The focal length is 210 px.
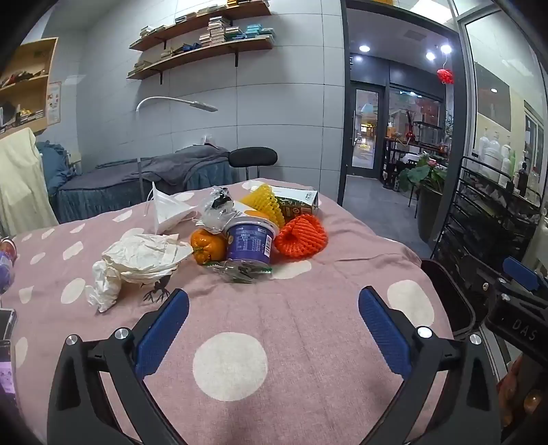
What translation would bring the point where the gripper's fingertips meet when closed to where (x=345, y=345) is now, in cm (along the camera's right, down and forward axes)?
(6.1, 6.6, 2.6)

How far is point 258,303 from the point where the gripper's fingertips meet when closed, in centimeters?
10.4

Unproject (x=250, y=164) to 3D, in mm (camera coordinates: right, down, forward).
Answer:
(-167, -426, 1319)

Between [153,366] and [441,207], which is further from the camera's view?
[441,207]

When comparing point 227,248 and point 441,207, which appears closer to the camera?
point 227,248

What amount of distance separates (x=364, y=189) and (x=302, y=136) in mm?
2606

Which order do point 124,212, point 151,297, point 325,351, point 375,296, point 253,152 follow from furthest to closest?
point 253,152, point 124,212, point 151,297, point 325,351, point 375,296

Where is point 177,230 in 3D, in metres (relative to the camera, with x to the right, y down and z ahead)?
(-0.193, 0.001, 0.381)

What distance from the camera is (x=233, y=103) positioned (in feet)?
4.14

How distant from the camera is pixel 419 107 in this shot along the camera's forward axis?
319.8 cm

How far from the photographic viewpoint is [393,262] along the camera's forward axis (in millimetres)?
256

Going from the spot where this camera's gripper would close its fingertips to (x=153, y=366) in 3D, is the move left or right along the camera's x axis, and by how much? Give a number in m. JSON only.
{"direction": "left", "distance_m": 0.051}

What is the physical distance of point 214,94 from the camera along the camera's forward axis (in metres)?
1.25

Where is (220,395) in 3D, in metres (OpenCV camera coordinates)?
(-0.043, 0.128, 0.121)

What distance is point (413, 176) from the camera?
178.3 cm

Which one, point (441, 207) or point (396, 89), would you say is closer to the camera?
point (441, 207)

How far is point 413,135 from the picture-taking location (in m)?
3.42

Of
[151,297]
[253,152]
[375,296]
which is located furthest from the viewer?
[253,152]

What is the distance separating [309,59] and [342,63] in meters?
0.22

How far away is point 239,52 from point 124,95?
4.046 ft

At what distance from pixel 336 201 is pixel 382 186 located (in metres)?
2.92

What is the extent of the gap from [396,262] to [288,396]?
22.0 centimetres

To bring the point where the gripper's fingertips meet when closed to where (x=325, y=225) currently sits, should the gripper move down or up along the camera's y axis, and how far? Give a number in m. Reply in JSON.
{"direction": "up", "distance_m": 0.043}

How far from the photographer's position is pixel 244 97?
1228 mm

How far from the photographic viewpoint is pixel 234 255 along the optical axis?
0.29 m

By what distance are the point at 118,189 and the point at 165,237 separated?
3.041 feet

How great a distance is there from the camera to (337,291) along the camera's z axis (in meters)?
0.22
